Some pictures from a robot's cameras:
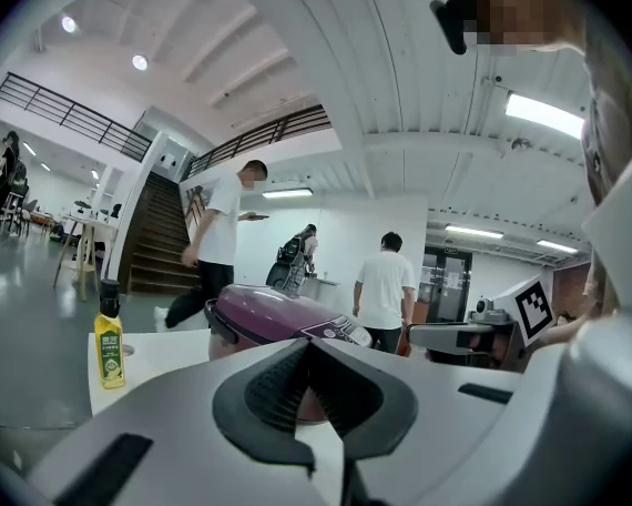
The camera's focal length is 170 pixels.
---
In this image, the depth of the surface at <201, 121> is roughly 4.67 m.
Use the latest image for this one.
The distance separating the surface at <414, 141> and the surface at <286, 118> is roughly 2.55 m.
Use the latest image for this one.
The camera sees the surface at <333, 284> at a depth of 2.61 m.
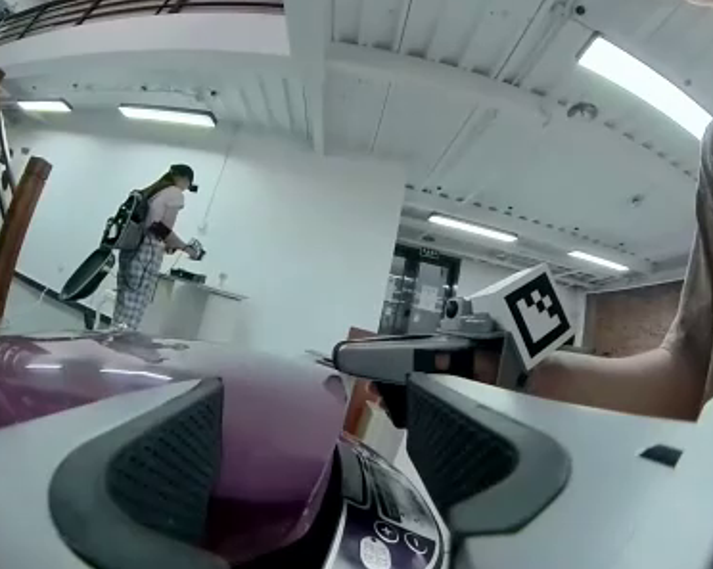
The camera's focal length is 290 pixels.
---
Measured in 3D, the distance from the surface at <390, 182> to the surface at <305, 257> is 1.20 m.
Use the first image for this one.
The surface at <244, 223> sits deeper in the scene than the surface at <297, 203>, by 0.64 m.
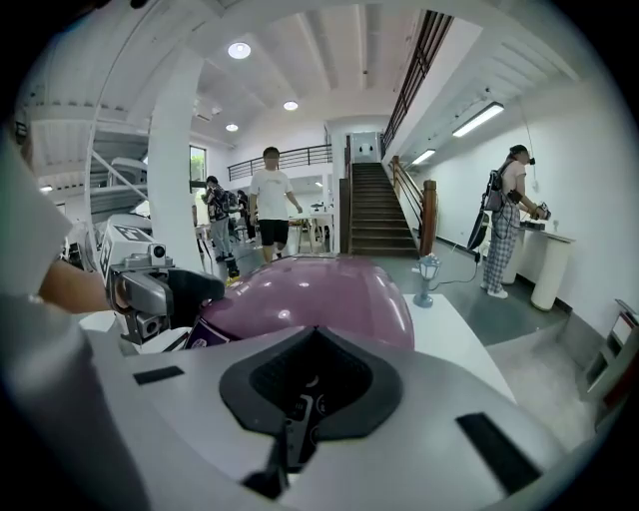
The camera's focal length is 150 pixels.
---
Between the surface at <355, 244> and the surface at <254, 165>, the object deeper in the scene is the surface at <254, 165>.
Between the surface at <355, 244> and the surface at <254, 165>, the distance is 6.98 m.
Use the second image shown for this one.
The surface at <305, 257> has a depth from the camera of 2.79 m.
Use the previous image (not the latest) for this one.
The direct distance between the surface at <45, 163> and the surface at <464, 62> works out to 3.23 m.
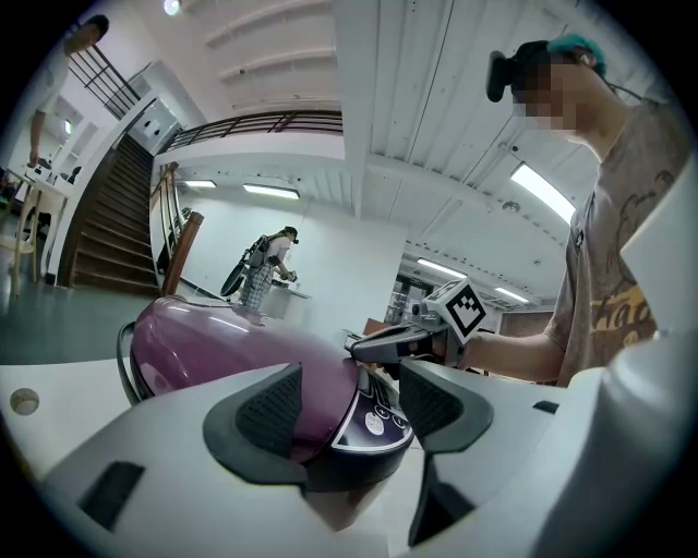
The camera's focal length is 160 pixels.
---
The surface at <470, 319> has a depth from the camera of 0.18 m.
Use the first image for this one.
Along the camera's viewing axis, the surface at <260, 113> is 5.20 m out.
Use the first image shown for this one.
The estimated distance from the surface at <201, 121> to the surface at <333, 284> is 7.57 m.
